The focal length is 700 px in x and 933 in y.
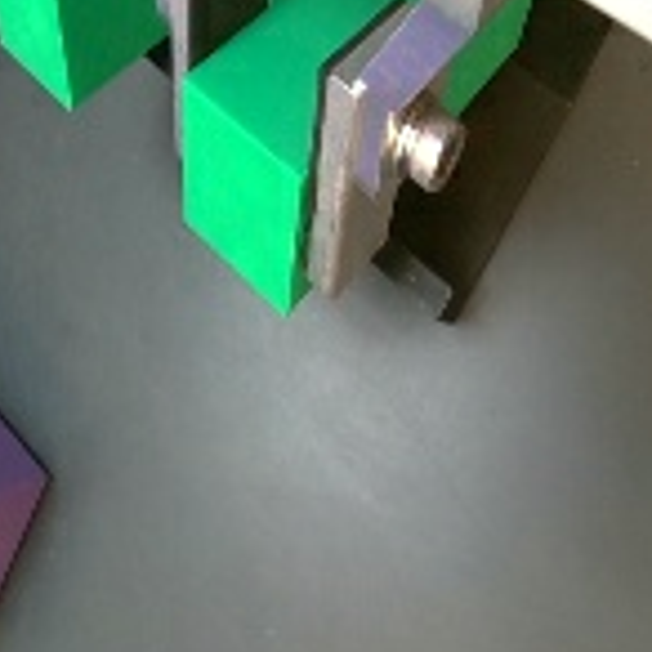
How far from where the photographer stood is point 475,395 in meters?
0.219

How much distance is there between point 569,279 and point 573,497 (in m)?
0.048

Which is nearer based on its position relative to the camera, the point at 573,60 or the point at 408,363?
the point at 573,60

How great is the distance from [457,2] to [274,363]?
13.5 centimetres

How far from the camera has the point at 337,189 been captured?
4.90 inches

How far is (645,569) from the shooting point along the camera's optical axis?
0.681 ft

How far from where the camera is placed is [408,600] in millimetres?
223

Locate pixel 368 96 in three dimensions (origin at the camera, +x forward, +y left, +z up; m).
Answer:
(0.115, -0.007, 0.028)

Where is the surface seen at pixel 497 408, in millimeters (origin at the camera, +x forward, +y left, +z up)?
(218, -51, -19)

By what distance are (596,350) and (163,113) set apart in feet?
0.500

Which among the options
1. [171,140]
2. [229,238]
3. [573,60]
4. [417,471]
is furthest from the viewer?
[171,140]

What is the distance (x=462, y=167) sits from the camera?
0.214 metres

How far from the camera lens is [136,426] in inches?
9.68

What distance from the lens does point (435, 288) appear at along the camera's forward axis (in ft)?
0.571

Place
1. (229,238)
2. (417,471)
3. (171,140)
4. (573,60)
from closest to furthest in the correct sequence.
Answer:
(229,238) < (573,60) < (417,471) < (171,140)

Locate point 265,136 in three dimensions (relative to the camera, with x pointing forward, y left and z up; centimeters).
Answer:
(13.3, 1.2, 2.7)

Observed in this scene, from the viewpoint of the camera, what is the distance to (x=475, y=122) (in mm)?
214

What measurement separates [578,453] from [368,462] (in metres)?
0.061

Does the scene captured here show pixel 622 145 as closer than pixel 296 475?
Yes

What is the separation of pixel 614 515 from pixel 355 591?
3.05 inches

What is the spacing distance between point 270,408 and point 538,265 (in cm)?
9.0

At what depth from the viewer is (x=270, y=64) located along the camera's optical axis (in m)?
0.143

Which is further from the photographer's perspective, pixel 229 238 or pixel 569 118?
pixel 569 118
